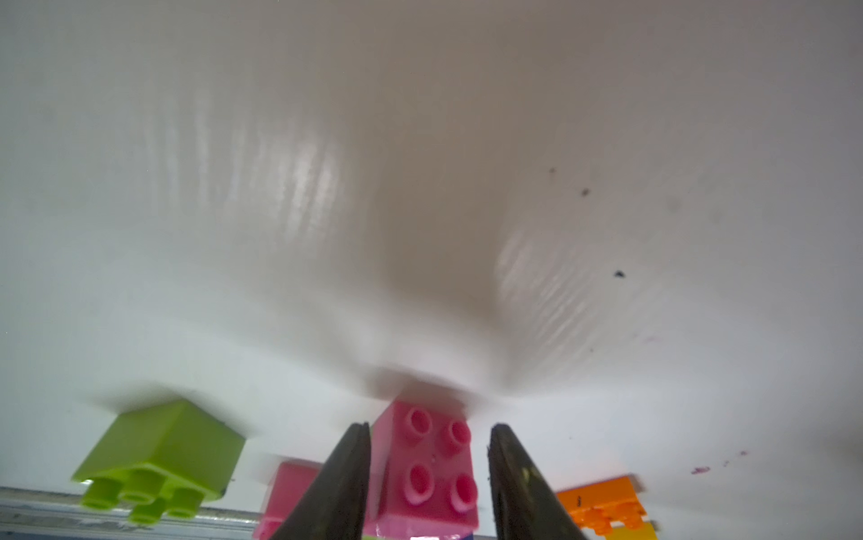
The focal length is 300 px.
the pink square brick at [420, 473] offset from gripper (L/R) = left: 0.2 cm
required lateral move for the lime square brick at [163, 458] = left
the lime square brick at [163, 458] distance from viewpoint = 8.9 cm
